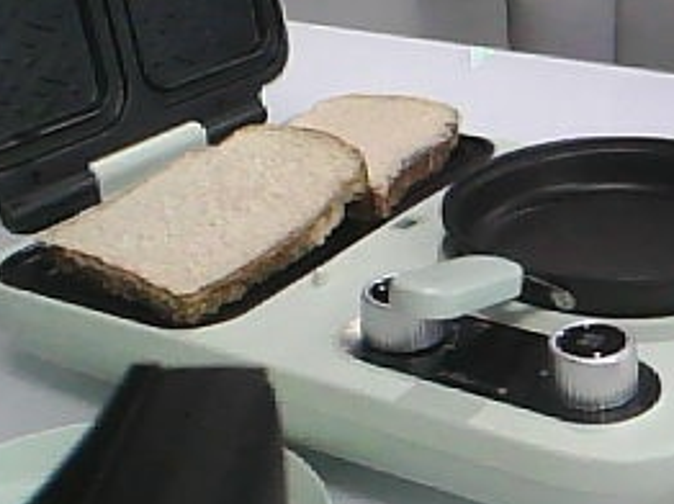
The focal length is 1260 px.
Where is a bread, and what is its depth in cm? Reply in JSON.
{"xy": [240, 207], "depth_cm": 58.8}
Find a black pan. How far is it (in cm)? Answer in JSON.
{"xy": [634, 225], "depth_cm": 61.5}
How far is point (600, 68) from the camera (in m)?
1.043
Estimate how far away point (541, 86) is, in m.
1.001
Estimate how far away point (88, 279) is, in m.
0.562
